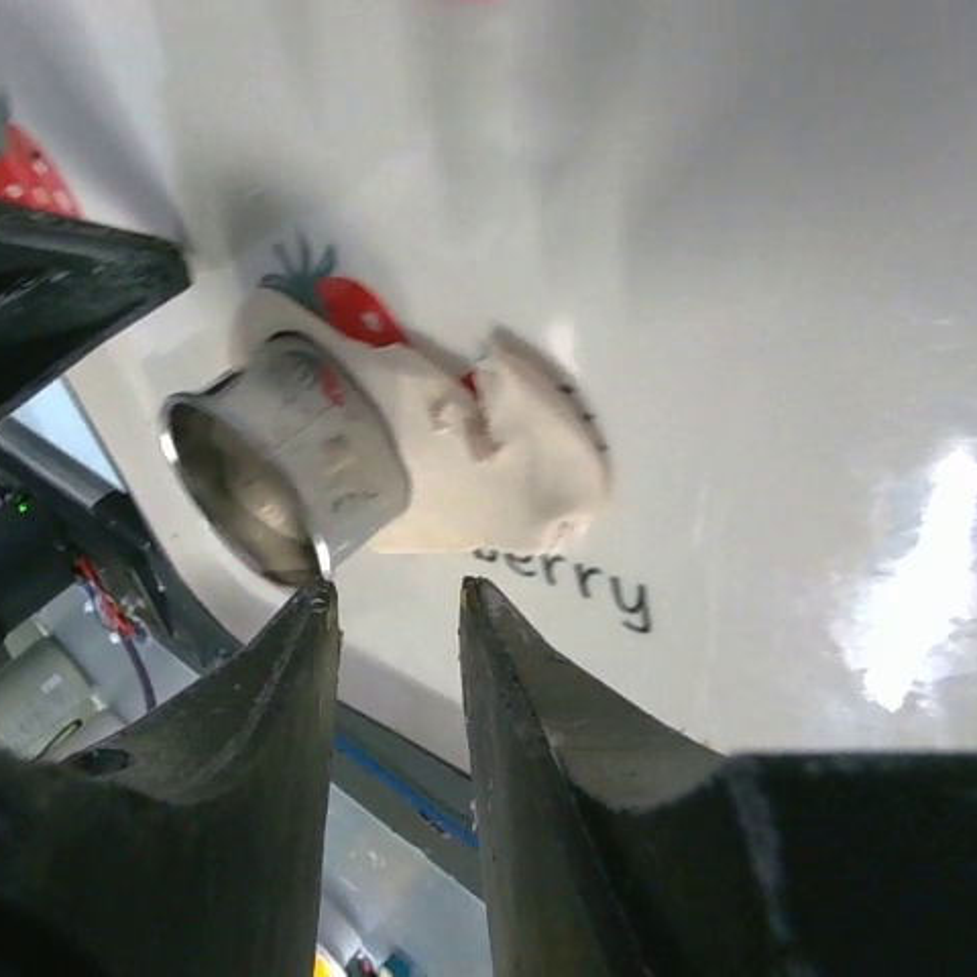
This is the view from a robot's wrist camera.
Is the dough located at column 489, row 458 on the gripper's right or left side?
Right.
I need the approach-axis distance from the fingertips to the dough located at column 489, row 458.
About 4.3 cm.
